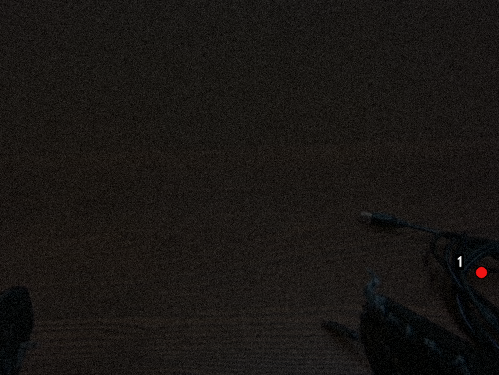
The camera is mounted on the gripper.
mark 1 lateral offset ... 0.277 m right
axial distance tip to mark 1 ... 0.190 m
